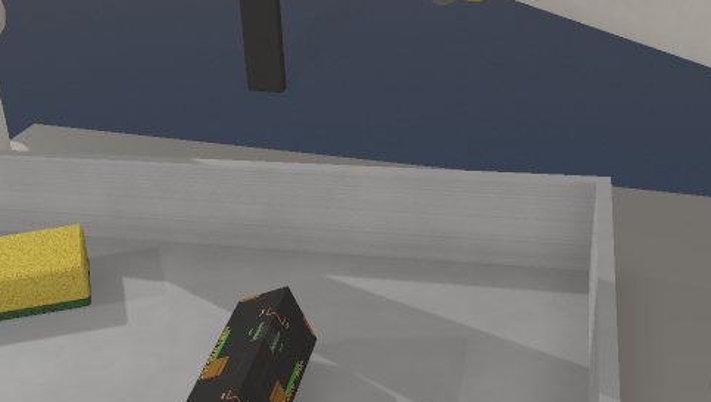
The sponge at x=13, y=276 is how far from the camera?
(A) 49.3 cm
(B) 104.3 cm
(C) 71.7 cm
(C)

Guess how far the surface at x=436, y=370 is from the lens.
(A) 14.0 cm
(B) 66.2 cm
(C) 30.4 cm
(B)

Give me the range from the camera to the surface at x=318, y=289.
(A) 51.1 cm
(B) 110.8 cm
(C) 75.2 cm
(C)

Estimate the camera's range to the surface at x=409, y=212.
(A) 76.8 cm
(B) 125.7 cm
(A)

